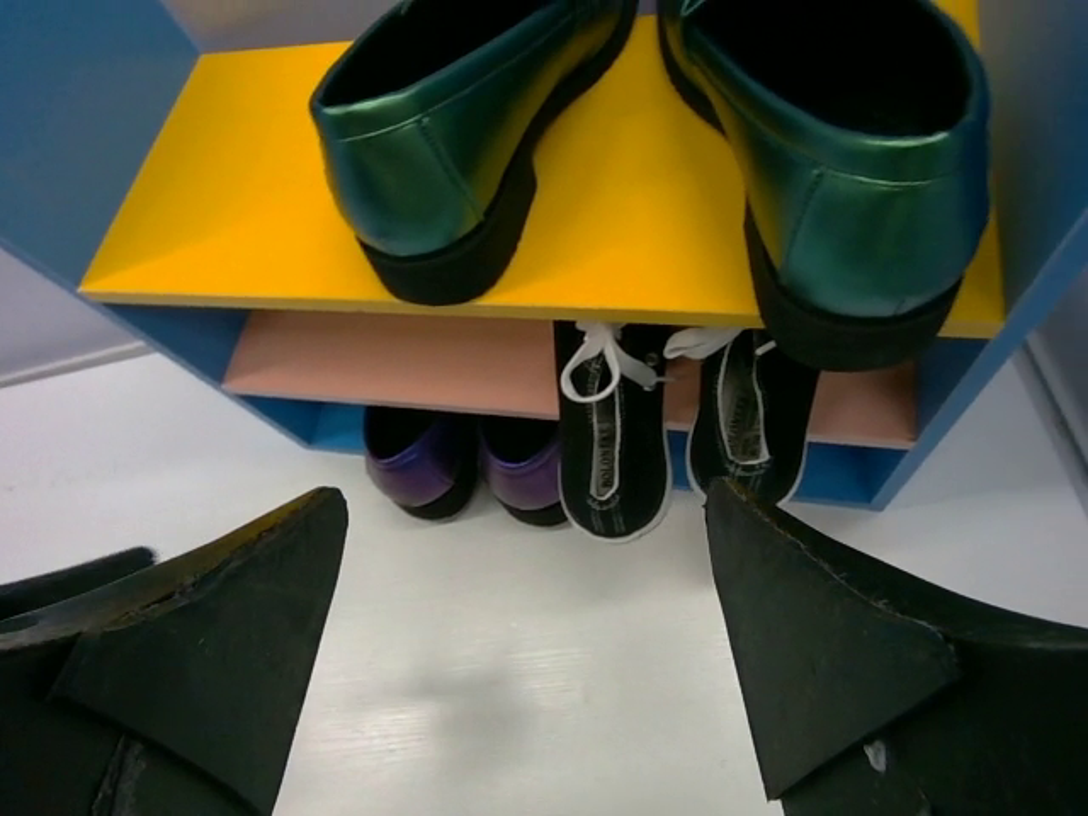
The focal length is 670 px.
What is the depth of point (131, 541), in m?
0.642
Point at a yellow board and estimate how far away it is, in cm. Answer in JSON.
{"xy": [228, 221], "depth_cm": 38.8}
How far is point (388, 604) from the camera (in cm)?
56.0
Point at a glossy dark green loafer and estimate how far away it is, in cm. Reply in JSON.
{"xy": [432, 111], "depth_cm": 25.3}
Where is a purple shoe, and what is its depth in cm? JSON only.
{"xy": [519, 449], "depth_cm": 46.7}
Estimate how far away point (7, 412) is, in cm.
74.8
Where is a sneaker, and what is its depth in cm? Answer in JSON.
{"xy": [617, 468], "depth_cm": 34.5}
